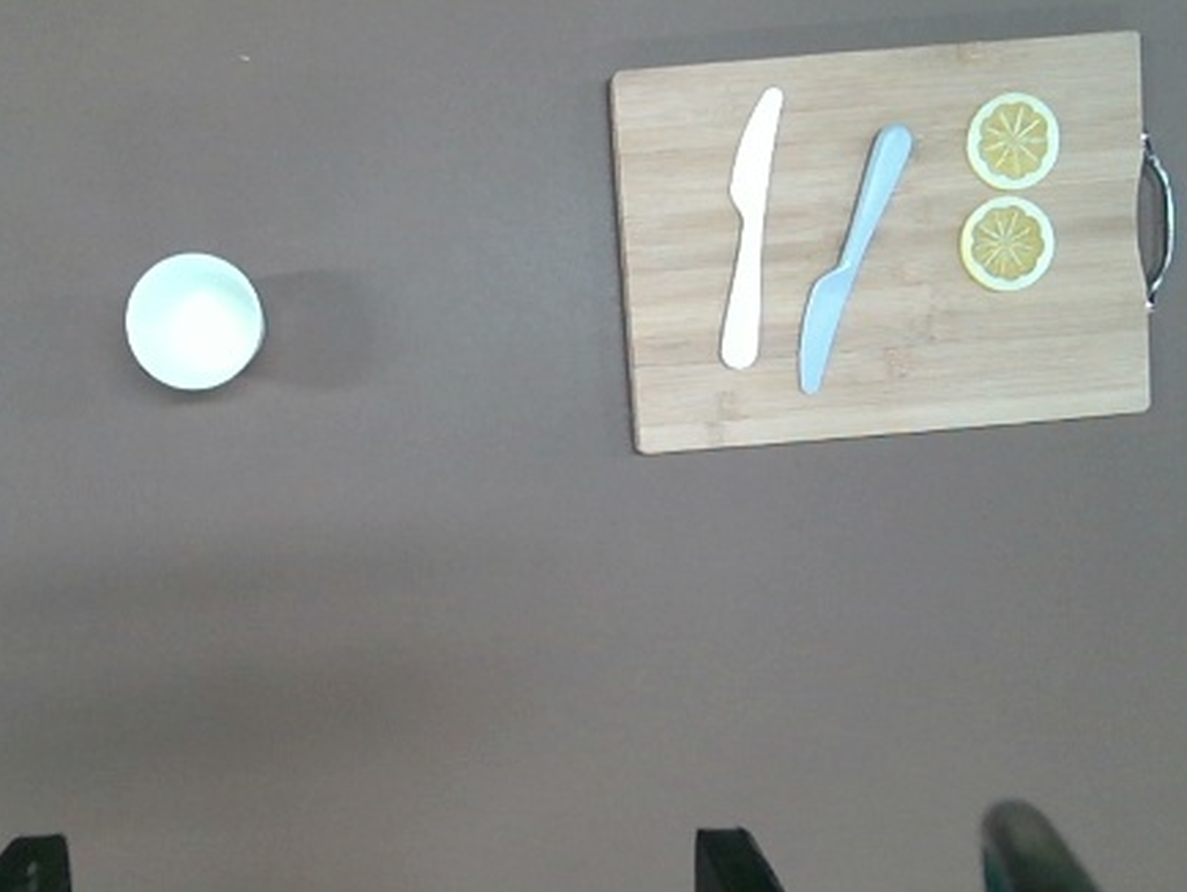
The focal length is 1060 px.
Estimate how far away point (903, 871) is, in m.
0.704
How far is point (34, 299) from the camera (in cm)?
67.7
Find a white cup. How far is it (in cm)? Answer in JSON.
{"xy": [192, 321], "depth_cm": 60.5}
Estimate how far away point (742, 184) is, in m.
0.655
